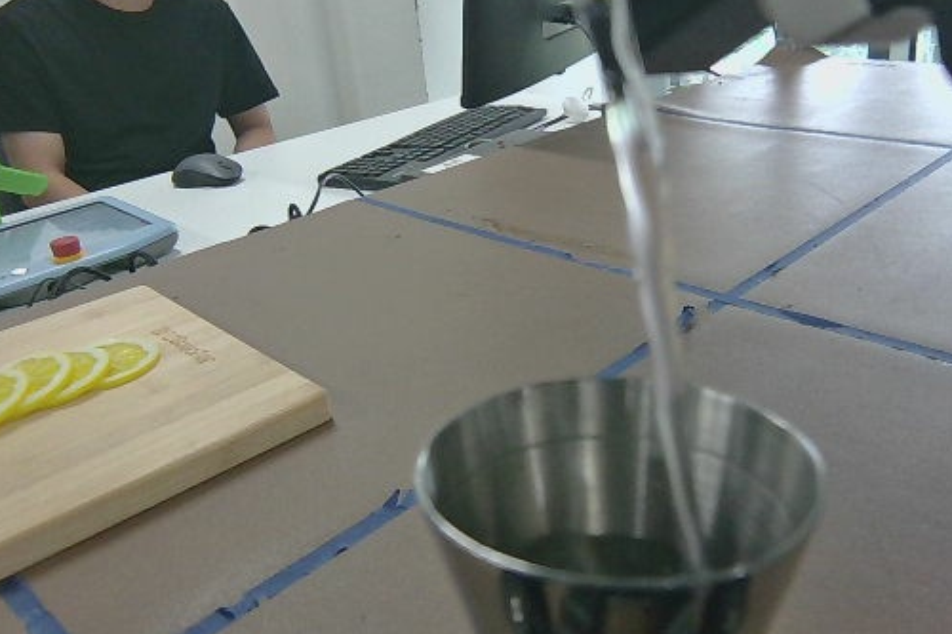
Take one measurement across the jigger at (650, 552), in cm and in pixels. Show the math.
Physical size ~ 3.8 cm
Opposite edges: (444, 552), (800, 552)
Size in the image = 800 - 444 = 356 px
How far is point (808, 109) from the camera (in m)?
1.02
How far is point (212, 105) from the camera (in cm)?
176.1
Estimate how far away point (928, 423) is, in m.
0.42
